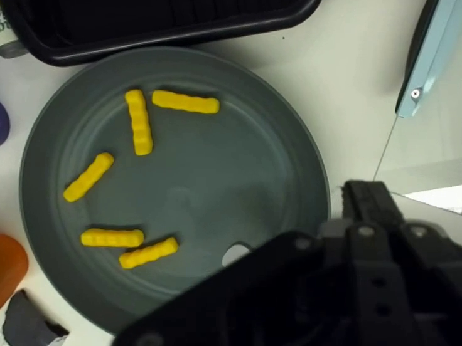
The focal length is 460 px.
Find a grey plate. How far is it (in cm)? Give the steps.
Location: (201, 177)
Edge pixels: (28, 238), (289, 104)
Apparent size = √((289 − 28)² + (238 − 104)²) = 293 px
Physical size ≈ 24.5 cm
Distance = focal length × physical size ÷ apparent size = 460 × 24.5 ÷ 293 = 38.5 cm
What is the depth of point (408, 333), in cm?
8.1
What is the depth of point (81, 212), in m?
0.403
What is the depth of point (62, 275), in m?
0.394
